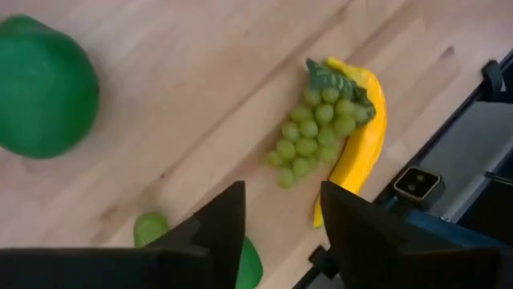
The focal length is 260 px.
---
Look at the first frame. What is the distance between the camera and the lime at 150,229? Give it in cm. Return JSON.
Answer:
{"value_cm": 22.2}
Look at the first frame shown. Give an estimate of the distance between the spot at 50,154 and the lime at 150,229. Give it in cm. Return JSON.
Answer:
{"value_cm": 9.5}
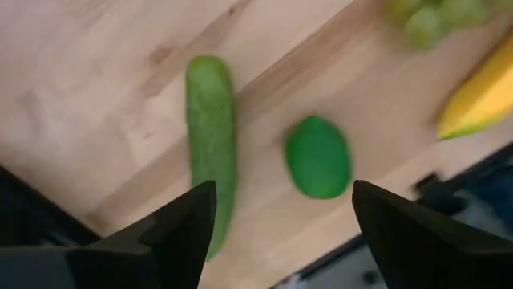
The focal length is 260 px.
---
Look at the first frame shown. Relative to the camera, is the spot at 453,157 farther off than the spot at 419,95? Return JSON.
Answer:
{"value": true}
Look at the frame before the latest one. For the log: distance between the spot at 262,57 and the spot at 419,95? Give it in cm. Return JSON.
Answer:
{"value_cm": 23.3}
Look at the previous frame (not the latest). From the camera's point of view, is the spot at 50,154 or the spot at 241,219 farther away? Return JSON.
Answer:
{"value": "spot at 50,154"}
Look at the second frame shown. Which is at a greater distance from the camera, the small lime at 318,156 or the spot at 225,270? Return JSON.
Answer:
{"value": "spot at 225,270"}
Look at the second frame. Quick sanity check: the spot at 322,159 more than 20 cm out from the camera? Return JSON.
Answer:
{"value": false}
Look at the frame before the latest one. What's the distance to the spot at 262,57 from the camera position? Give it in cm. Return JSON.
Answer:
{"value_cm": 25.5}
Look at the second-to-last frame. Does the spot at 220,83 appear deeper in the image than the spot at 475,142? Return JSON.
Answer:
{"value": false}
